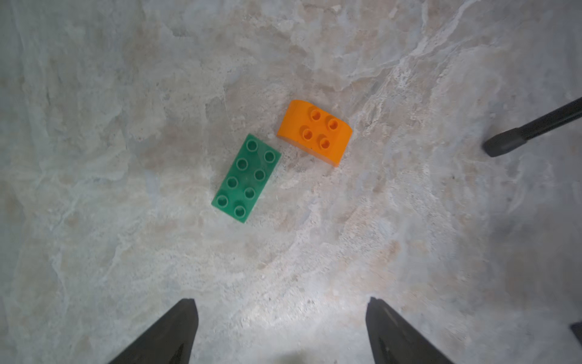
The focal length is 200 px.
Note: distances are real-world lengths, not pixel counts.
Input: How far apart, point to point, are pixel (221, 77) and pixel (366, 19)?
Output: 0.133 m
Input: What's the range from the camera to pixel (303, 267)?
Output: 0.191 m
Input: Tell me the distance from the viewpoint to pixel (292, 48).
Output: 0.171 m
